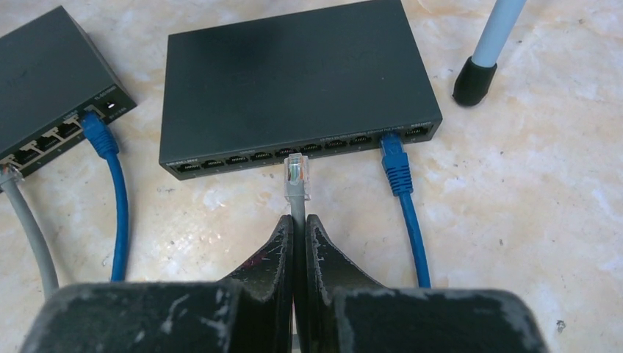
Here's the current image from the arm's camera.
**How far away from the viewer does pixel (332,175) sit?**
about 19.1 cm

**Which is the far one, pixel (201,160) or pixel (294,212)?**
pixel (201,160)

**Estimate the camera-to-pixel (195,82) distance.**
about 19.6 cm

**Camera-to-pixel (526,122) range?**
about 19.4 cm

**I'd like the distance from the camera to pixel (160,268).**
about 17.8 cm

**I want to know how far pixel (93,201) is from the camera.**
about 19.8 cm

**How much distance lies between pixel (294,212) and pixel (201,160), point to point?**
about 6.8 cm

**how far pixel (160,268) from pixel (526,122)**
about 23.4 cm

